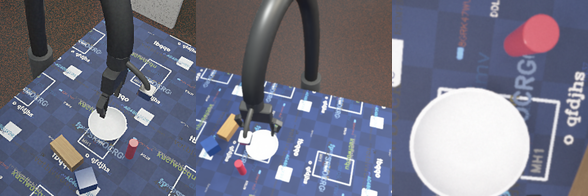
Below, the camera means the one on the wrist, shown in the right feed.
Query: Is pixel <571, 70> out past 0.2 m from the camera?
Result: yes
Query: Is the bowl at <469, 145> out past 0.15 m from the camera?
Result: yes
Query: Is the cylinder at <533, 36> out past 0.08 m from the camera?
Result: yes
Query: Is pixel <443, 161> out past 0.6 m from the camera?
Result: no
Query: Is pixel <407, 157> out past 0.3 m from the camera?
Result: no
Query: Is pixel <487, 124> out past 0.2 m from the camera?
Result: yes
